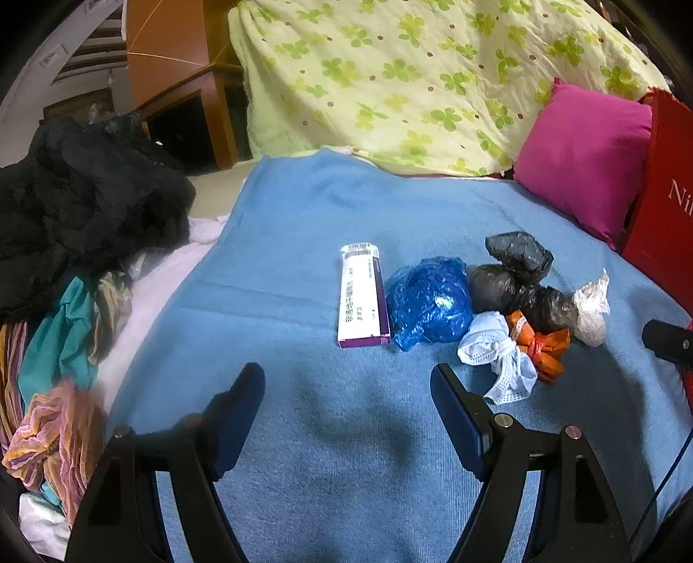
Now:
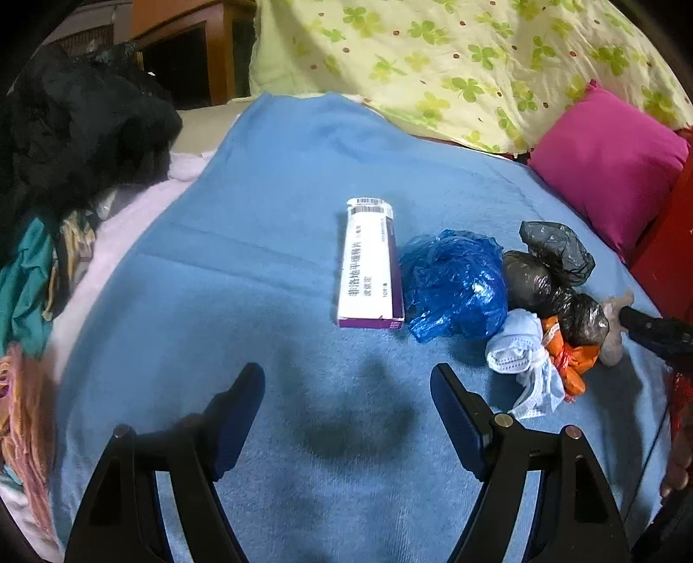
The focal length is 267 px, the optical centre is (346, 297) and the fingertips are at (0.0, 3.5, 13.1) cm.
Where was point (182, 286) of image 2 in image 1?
[213, 329]
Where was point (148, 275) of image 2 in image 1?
[184, 324]
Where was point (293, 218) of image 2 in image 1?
[299, 269]
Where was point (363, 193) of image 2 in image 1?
[354, 240]
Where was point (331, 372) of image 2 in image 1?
[335, 381]
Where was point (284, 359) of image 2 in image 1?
[298, 376]
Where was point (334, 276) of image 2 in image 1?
[335, 310]
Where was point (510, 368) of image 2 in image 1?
[482, 360]
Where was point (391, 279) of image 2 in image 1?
[378, 305]
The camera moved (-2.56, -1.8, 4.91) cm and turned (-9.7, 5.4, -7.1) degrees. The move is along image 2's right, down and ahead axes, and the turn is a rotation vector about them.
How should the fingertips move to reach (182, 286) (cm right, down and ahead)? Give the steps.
Match in image 1: (213, 329)
Lens distortion: too large to triangulate
Estimated depth ≈ 20.0 cm
Right of the camera ≈ -14.1 cm
Down from the camera ≈ -1.0 cm
From the fingertips = (right, down, depth) - fingertips = (-14.1, -1.0, 20.0) - (0.0, 3.5, 13.1) = (-14.1, -4.5, 6.9) cm
Is that point where the fingertips would close? no
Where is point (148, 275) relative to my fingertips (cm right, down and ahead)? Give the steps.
Match in image 1: (184, 324)
Lens distortion: too large to triangulate
Estimated depth ≈ 20.6 cm
Right of the camera ≈ -19.1 cm
Down from the camera ≈ -2.1 cm
From the fingertips = (right, down, depth) - fingertips = (-19.1, -2.1, 20.6) - (0.0, 3.5, 13.1) = (-19.1, -5.6, 7.5) cm
Is that point where the fingertips would close? no
